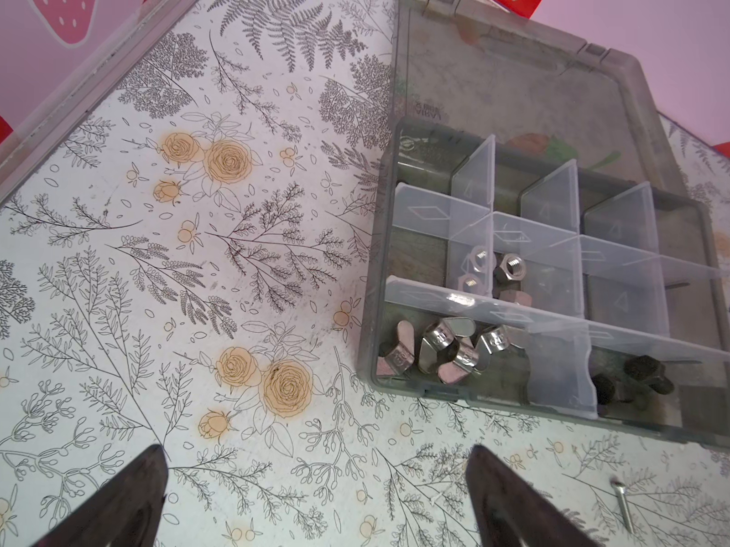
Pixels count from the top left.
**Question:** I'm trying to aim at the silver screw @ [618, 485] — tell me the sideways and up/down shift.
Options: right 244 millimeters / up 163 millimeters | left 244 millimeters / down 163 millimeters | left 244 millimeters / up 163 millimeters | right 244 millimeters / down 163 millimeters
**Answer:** right 244 millimeters / down 163 millimeters

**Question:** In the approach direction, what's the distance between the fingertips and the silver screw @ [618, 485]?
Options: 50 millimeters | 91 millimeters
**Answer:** 91 millimeters

